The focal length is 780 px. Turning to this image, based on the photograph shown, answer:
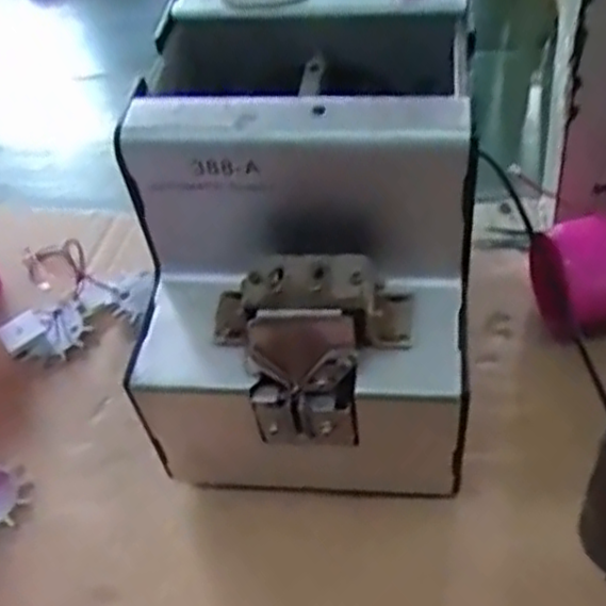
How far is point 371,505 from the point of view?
0.329m

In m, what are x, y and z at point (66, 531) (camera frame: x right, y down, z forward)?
(-0.103, 0.100, 0.342)

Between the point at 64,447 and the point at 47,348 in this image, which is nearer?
the point at 64,447

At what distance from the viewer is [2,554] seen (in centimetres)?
33.8

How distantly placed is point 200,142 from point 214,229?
39mm

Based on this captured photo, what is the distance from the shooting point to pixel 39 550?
1.109 feet

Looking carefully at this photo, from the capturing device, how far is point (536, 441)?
0.338m

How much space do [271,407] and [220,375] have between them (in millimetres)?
22

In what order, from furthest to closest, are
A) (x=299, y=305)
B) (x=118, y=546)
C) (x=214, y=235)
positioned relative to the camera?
(x=118, y=546), (x=214, y=235), (x=299, y=305)

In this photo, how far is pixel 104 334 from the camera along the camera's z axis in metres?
0.412

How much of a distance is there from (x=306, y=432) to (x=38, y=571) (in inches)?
5.37

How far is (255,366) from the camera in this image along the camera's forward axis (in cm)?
28.0

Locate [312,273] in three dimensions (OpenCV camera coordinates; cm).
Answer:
(0.3, -1.1, 27.7)

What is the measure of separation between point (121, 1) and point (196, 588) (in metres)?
0.630

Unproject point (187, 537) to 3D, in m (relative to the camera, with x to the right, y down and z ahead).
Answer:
(-0.049, 0.100, 0.332)

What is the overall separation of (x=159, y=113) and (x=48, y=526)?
7.40 inches

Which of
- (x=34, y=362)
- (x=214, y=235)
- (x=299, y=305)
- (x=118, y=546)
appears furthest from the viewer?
(x=34, y=362)

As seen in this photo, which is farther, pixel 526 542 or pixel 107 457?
pixel 107 457

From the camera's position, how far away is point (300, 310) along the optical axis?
270mm

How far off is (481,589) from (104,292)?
24.4cm

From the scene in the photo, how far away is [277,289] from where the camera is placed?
10.89 inches

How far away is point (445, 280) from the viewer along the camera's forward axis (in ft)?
0.966

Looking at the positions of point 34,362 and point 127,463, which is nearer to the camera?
point 127,463
